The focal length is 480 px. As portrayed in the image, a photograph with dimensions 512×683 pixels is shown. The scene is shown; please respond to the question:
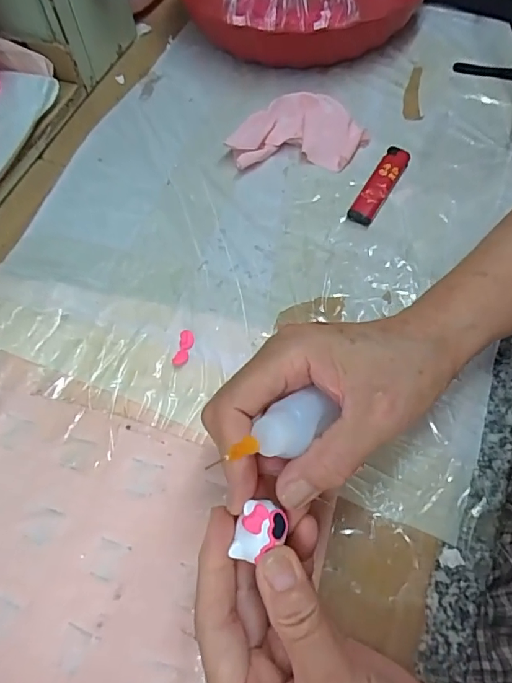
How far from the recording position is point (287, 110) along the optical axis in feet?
1.26

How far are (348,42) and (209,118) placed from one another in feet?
0.44

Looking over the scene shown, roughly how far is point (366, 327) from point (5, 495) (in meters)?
0.22

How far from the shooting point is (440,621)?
24.0 cm

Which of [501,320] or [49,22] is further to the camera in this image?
[49,22]

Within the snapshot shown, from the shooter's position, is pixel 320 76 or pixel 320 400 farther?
pixel 320 76

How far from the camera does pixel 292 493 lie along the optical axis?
20.0 centimetres

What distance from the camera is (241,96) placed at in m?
0.43

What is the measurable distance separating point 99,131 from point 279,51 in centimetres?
17.3

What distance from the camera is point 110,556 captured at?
9.97 inches

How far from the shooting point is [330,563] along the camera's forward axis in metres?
0.25

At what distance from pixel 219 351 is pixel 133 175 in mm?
180

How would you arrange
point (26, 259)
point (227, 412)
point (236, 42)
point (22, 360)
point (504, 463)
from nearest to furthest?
point (227, 412) → point (504, 463) → point (22, 360) → point (26, 259) → point (236, 42)

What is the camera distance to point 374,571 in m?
0.25

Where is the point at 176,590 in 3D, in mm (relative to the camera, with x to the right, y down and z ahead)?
(-40, 127, 243)

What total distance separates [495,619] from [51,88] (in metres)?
0.49

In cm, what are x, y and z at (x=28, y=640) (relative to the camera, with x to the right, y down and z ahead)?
(-11.3, 14.9, 23.8)

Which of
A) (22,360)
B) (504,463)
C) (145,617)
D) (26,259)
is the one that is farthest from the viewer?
(26,259)

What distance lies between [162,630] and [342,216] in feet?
0.95

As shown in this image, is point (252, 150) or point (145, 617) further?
point (252, 150)

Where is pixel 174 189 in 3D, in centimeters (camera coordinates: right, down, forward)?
(-6.6, -12.2, 38.4)

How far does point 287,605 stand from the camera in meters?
0.19

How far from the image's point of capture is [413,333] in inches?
8.64
